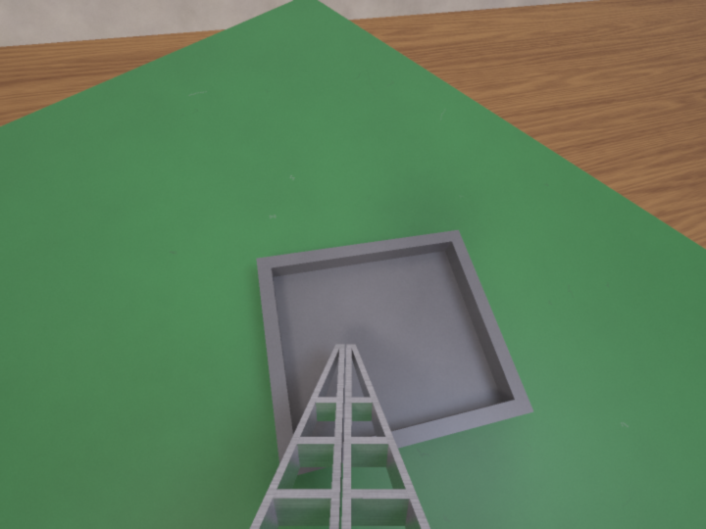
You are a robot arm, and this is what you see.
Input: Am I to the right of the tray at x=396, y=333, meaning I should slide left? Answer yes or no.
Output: No.
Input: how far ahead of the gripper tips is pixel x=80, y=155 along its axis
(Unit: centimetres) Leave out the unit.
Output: 9.1
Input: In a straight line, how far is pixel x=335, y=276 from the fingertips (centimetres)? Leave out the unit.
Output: 4.4
